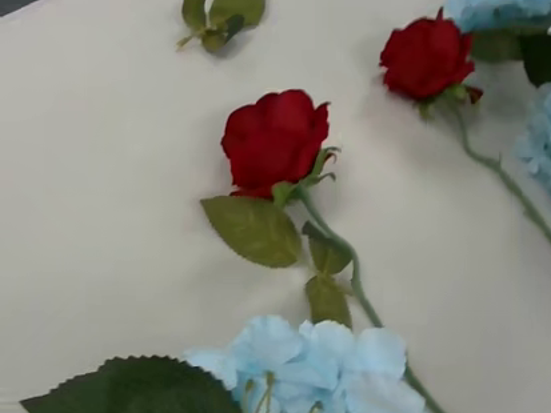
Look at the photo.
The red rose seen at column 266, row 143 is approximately 6.9 centimetres in width.
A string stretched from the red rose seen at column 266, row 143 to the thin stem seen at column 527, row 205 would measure 25.9 centimetres.
